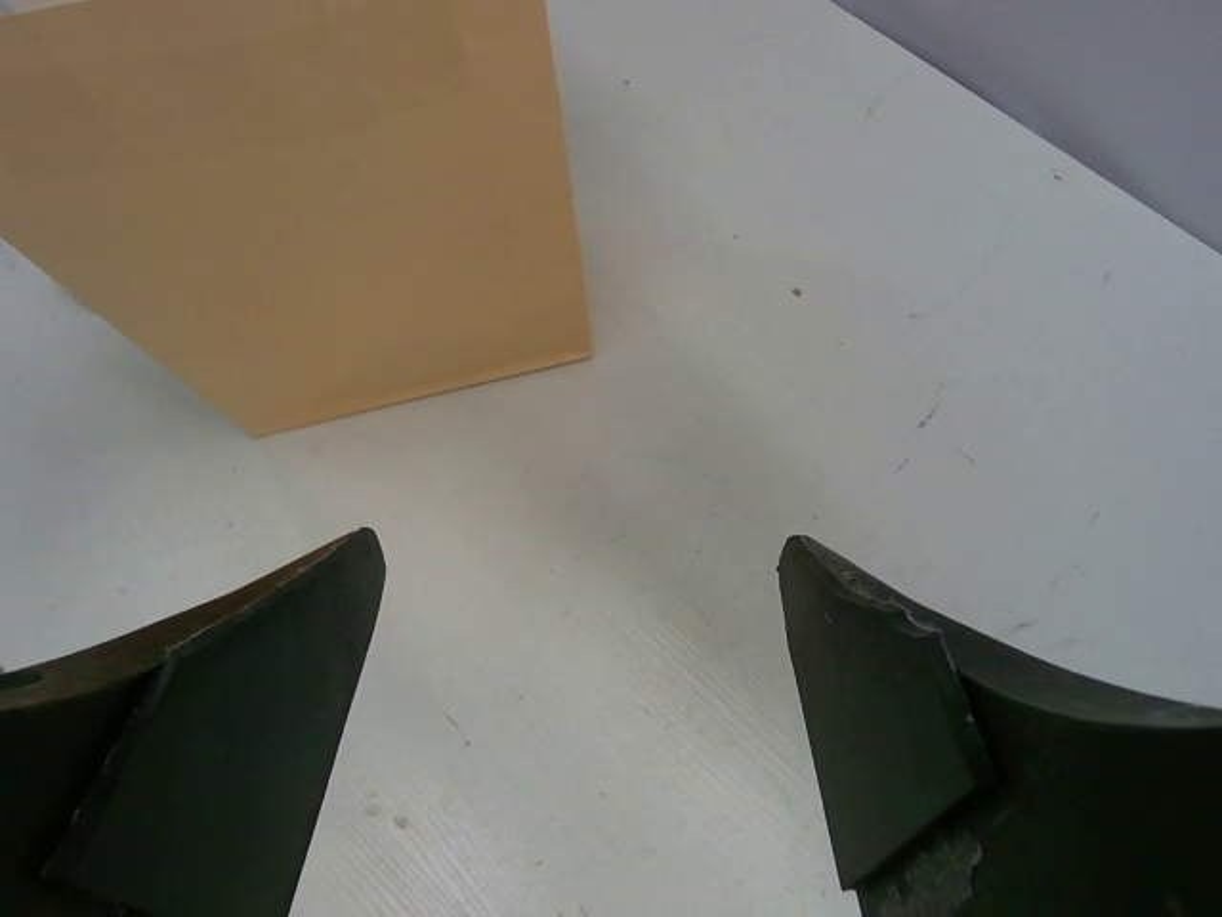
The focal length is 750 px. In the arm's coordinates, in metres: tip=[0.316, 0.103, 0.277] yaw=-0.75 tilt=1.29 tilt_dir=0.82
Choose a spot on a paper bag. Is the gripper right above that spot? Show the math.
Paper bag: at (308, 195)
Where the gripper would land: (597, 698)
Error right in the picture: about -0.110 m
Error up in the picture: about 0.163 m
Picture right, in the arm's axes = (cos(yaw), sin(yaw)) = (cos(-0.75), sin(-0.75)) = (0.732, -0.682)
Picture up, in the arm's axes = (-sin(yaw), cos(yaw)) = (0.682, 0.732)
Move = error right * picture right + error up * picture up = -0.110 * (0.732, -0.682) + 0.163 * (0.682, 0.732) = (0.031, 0.194) m
Goal = tip + move = (0.316, 0.103) + (0.031, 0.194) = (0.347, 0.297) m
Length of the move = sqrt(0.031^2 + 0.194^2) = 0.196 m
Lined up (within 0.02 m)? 0.196 >= 0.02, so no
